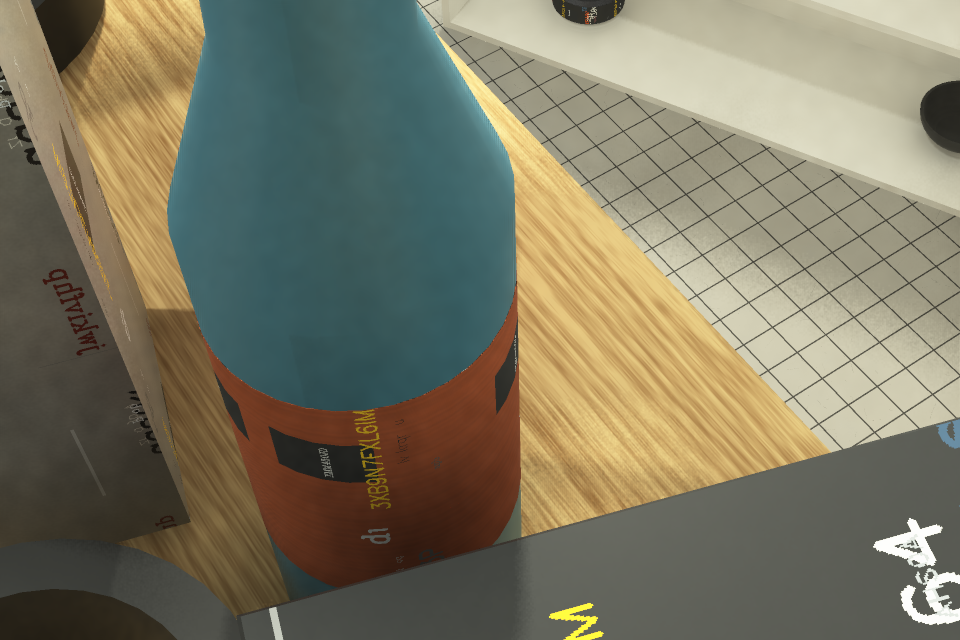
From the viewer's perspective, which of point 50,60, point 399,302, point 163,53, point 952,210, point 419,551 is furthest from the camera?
point 952,210

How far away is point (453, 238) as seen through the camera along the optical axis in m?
0.23

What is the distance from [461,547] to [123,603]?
2.84 inches

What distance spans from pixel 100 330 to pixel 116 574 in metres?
0.05

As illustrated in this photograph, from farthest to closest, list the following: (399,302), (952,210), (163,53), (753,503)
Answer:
1. (952,210)
2. (163,53)
3. (753,503)
4. (399,302)

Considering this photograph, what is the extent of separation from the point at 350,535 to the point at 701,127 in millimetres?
1368

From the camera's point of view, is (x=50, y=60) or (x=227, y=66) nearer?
(x=227, y=66)

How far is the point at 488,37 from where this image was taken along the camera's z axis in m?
1.69

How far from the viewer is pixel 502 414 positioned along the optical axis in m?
0.29

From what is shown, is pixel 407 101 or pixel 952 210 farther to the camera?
pixel 952 210

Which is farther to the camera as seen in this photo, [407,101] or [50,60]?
[50,60]

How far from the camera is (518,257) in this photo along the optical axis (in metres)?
0.42

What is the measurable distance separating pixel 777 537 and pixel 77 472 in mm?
165

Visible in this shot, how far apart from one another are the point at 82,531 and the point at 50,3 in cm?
17.3

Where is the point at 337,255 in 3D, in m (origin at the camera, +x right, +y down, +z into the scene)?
(-0.022, -0.010, 0.226)

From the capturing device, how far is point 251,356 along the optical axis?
247mm

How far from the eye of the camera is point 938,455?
270mm

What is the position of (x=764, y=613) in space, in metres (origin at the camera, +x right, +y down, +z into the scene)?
(0.049, 0.051, 0.253)

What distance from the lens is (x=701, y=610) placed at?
25.4cm

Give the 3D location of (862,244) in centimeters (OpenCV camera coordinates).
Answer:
(39.4, -7.8, 150.9)

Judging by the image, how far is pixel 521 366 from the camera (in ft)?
1.30

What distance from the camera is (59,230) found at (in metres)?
0.27

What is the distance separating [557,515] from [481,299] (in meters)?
0.13
